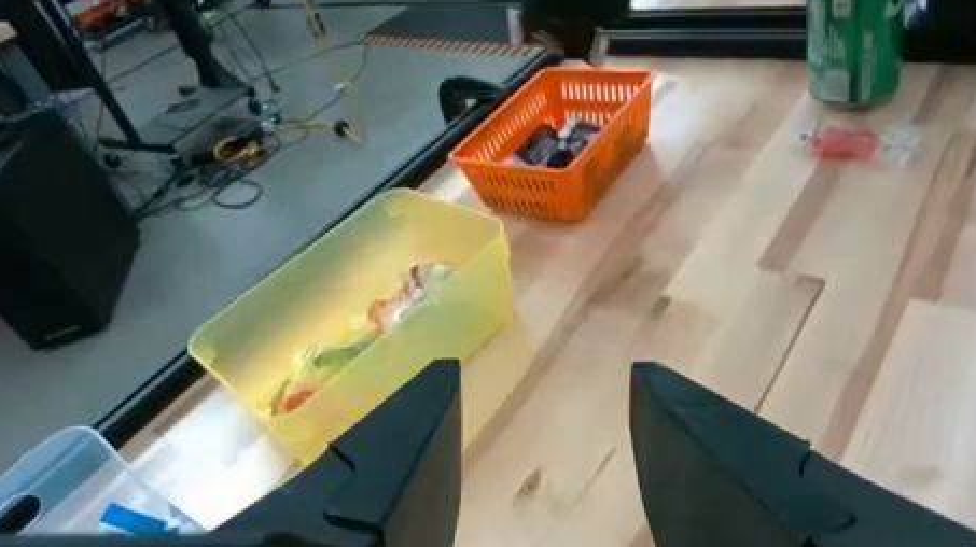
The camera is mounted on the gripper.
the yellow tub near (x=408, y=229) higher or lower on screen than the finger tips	higher
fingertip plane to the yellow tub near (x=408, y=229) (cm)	40
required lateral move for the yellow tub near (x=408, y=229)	left
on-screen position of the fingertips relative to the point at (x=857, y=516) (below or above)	above
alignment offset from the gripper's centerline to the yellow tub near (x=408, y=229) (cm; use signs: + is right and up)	(-7, -9)
